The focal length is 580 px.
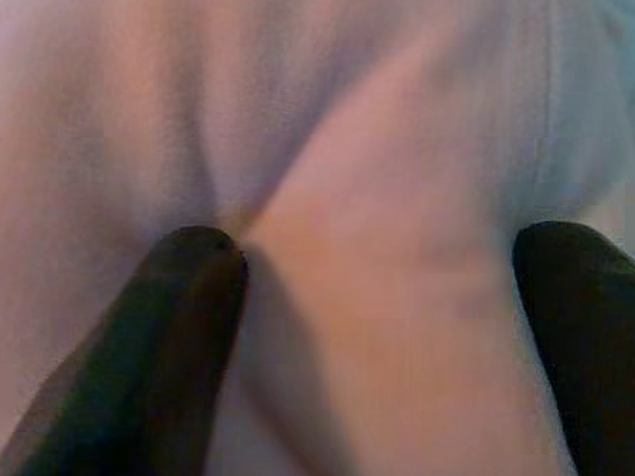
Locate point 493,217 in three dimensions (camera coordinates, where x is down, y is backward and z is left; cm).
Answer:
(-0.3, -9.0, -2.8)

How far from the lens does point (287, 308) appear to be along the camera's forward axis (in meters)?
0.09

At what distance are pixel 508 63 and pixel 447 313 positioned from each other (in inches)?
1.65

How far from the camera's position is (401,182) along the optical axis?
89mm

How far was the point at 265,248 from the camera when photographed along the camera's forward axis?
0.10 m

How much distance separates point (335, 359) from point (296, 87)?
0.04 m

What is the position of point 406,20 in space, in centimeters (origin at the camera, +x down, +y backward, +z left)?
(-3.4, -8.7, -1.4)

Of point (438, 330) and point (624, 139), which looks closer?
point (438, 330)

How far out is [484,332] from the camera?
3.26 inches

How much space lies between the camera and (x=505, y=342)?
8.3cm

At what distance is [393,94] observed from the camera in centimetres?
8.8

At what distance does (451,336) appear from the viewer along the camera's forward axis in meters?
0.08

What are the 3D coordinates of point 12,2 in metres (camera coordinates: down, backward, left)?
(-0.038, -0.091, 0.049)

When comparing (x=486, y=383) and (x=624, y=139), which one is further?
(x=624, y=139)

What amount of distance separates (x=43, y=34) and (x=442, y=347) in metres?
0.08

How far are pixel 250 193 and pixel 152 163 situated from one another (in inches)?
0.65

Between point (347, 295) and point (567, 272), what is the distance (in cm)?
3.2

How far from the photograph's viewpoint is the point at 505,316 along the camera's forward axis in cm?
8.5

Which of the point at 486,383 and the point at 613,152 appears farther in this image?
the point at 613,152

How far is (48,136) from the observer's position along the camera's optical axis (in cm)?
8.6

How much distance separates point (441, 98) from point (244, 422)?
0.06 metres
